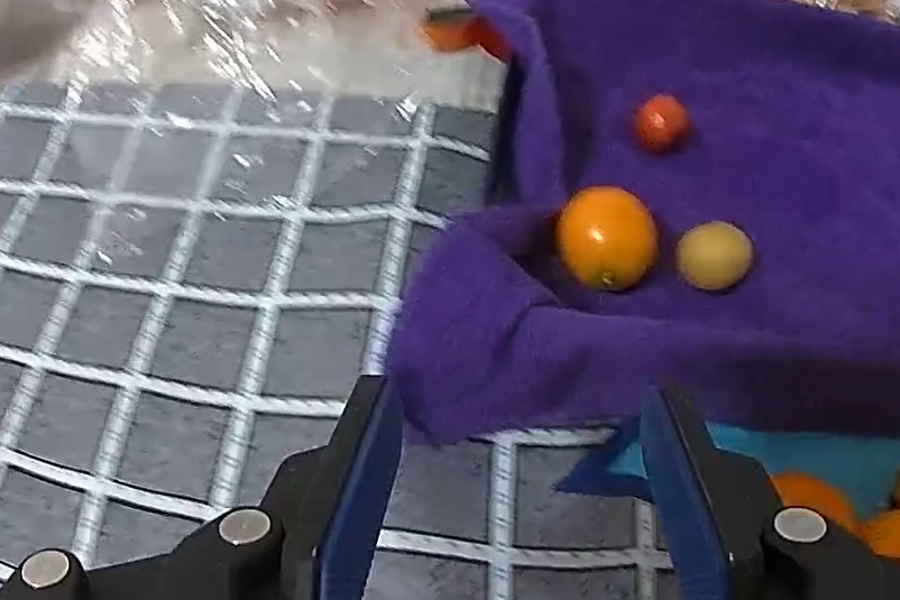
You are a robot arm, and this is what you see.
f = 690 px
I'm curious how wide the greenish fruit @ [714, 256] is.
2.8 cm
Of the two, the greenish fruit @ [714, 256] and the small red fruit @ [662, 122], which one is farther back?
the small red fruit
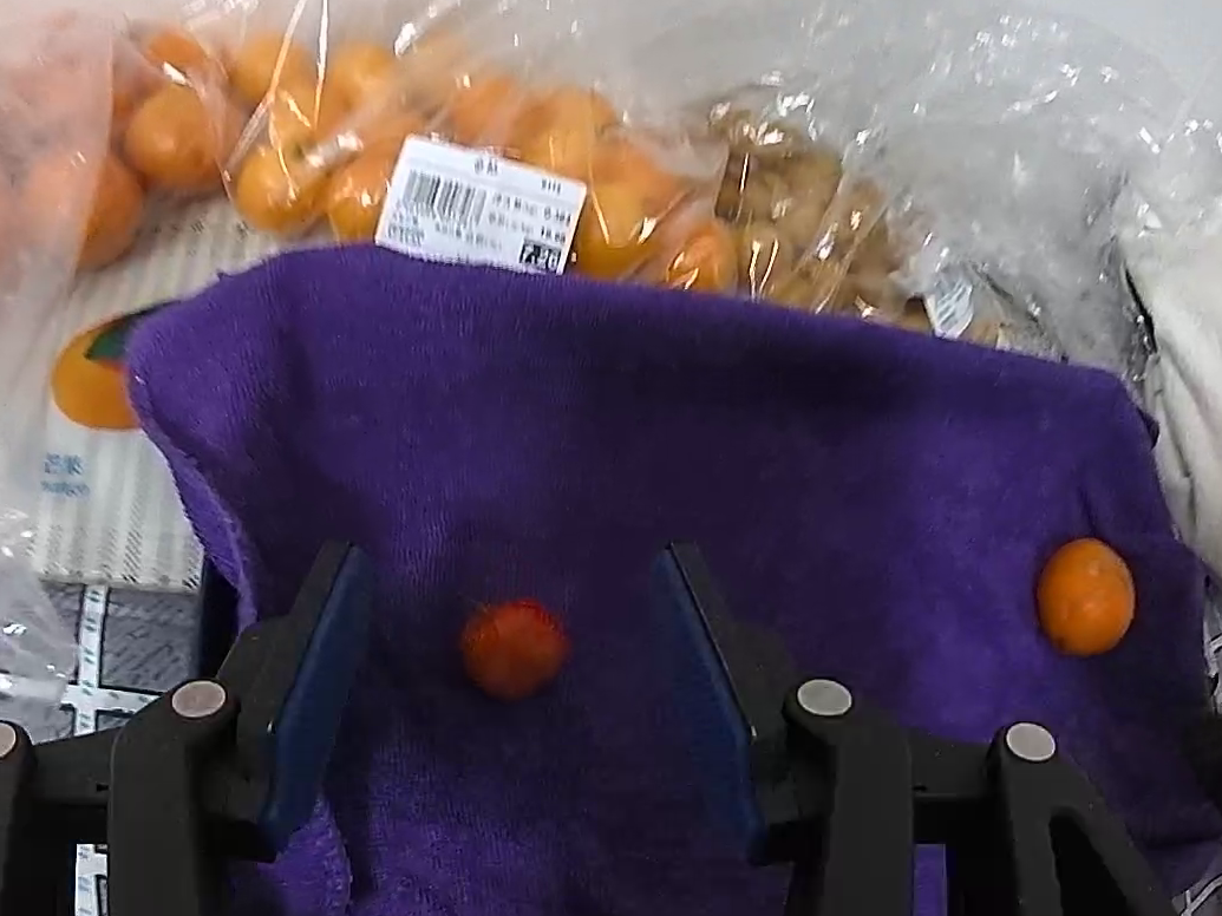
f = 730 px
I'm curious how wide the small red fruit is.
2.3 cm
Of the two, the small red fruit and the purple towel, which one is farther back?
the purple towel
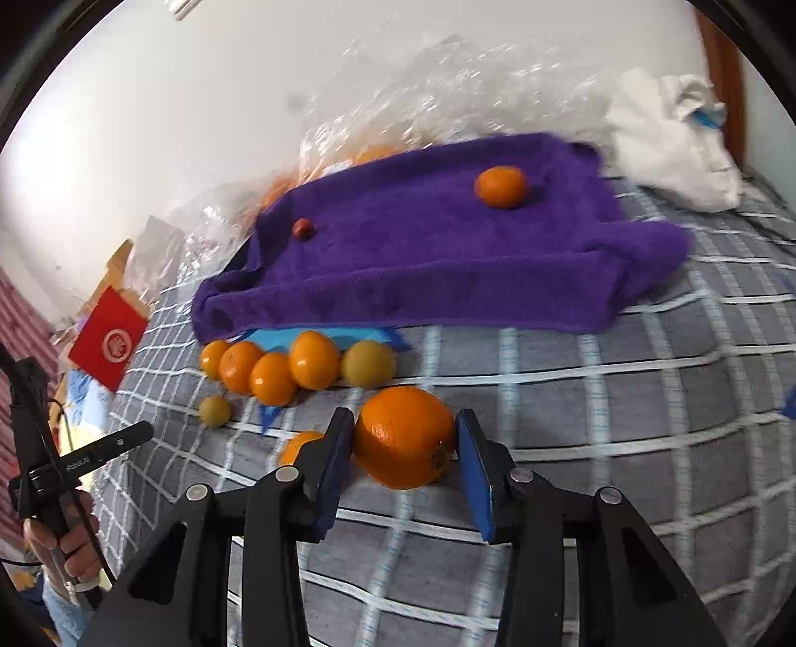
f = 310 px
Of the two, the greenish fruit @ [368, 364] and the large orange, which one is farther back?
the greenish fruit
